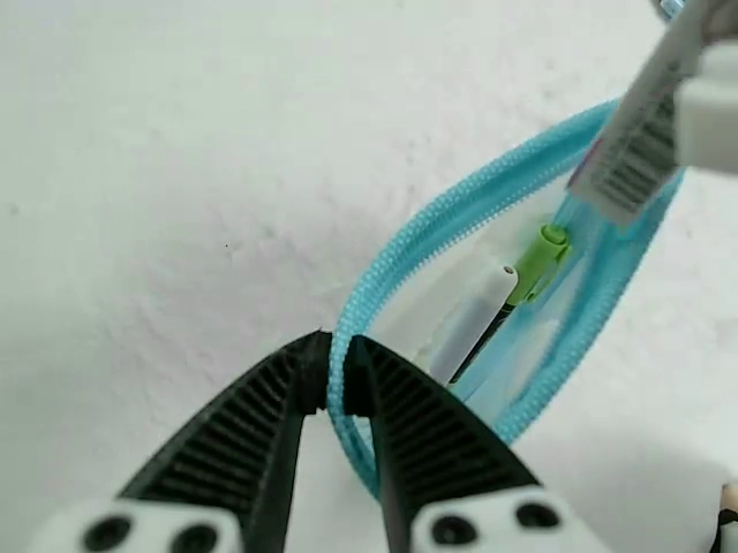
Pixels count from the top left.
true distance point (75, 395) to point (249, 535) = 286 mm
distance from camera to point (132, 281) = 320 mm
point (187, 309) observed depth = 316 mm
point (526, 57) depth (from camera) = 325 mm
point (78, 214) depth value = 329 mm
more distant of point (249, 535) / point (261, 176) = point (261, 176)
